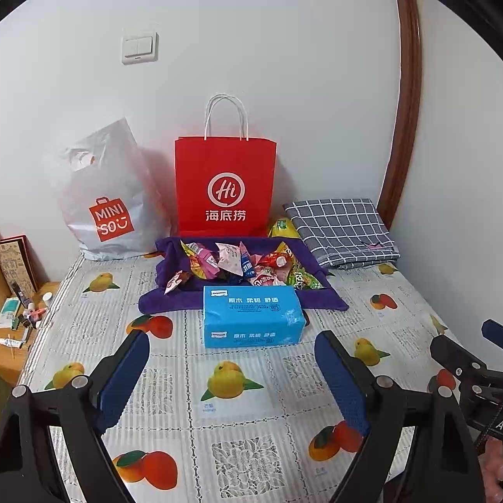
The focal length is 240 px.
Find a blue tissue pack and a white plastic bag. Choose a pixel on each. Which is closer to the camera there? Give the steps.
Blue tissue pack: at (252, 315), depth ≈ 33.9 cm
White plastic bag: at (105, 201), depth ≈ 44.6 cm
Comparison: 33.9 < 44.6
Answer: blue tissue pack
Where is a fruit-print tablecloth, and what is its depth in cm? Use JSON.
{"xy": [236, 426], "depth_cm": 25.2}
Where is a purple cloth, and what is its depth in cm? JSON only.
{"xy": [174, 302], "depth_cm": 40.5}
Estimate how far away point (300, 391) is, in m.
0.293
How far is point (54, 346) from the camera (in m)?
0.315
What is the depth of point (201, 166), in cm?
47.7
